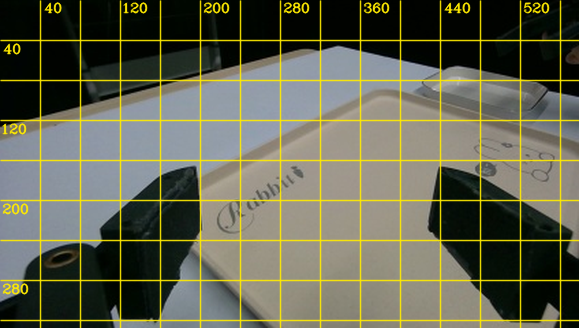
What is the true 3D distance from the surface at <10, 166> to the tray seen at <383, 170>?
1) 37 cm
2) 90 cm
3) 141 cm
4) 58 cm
1) 37 cm
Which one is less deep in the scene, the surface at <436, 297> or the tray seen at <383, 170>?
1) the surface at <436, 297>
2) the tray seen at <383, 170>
1) the surface at <436, 297>
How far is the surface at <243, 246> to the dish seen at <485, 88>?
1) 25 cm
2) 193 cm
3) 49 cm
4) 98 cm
3) 49 cm
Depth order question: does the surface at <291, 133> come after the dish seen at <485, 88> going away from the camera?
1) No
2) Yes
1) No
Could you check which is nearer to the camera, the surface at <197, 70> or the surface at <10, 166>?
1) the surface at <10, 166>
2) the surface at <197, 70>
1) the surface at <10, 166>
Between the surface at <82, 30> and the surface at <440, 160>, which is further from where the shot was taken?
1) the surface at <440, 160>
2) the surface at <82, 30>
2) the surface at <82, 30>
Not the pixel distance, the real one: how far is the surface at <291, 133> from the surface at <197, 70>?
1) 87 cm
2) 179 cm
2) 179 cm
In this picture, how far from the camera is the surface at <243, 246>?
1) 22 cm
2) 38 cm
1) 22 cm
